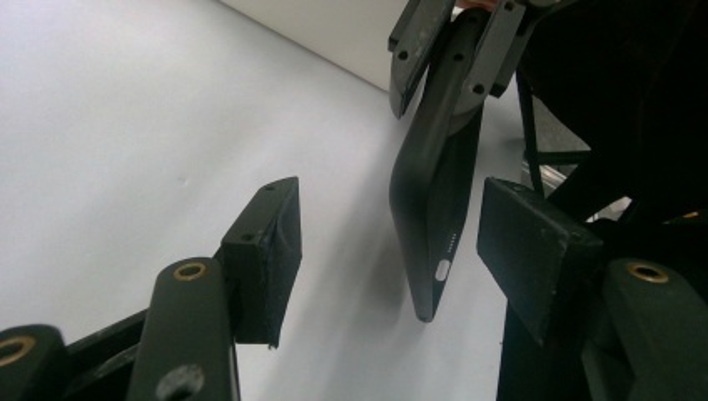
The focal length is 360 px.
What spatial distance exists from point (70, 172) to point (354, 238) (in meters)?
0.180

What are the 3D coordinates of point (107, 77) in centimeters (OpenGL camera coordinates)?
(-17.0, 8.5, -24.8)

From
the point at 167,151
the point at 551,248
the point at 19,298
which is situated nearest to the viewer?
the point at 551,248

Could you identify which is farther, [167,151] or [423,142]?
[167,151]

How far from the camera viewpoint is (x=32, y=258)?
7.38 inches

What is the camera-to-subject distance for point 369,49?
0.300 meters

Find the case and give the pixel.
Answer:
(434, 192)

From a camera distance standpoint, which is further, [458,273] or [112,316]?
[458,273]

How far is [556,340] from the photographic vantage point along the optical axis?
7.6 cm

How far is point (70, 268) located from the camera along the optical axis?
0.191 metres

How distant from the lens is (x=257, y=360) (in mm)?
203

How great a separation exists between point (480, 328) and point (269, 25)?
0.983 feet

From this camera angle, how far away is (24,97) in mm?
222

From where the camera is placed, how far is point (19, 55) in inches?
9.17

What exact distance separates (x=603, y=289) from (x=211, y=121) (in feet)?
0.841

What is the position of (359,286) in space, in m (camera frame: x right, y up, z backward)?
(0.004, -0.058, -0.244)

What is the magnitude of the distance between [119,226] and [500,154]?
32.1cm

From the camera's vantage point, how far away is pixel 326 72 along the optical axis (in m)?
0.322
